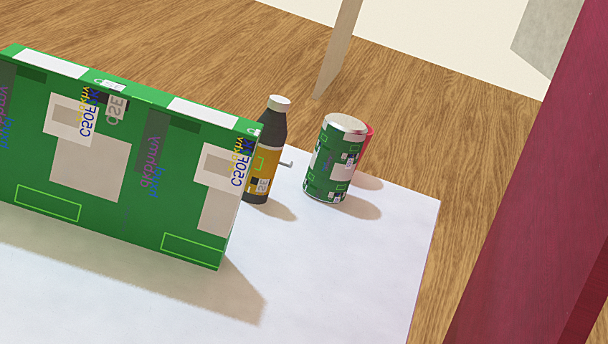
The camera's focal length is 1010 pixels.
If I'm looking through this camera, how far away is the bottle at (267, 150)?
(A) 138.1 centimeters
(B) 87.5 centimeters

A

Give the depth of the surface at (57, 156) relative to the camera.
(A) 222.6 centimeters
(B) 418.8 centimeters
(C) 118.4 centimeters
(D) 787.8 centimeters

C

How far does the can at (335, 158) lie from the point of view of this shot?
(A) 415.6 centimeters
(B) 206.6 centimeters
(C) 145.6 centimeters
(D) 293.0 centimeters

C

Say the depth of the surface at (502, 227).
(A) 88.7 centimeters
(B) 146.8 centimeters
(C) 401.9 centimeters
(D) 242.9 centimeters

B

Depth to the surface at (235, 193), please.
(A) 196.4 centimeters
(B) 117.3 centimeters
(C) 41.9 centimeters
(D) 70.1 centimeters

B

